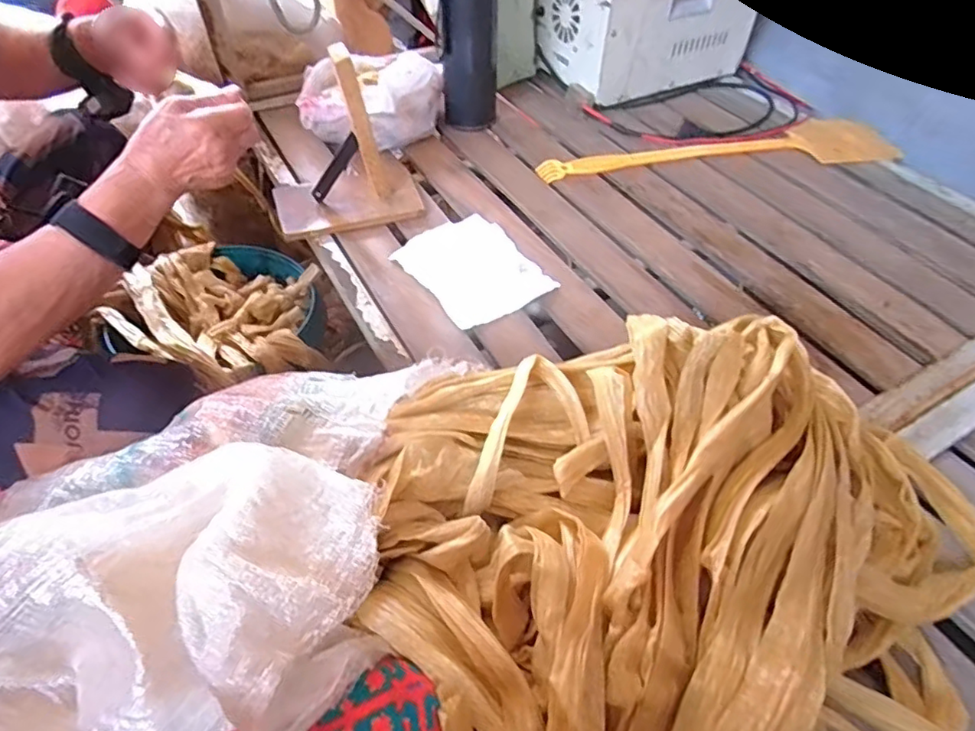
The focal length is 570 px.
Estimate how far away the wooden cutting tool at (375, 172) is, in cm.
64.7
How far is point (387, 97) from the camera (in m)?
0.76
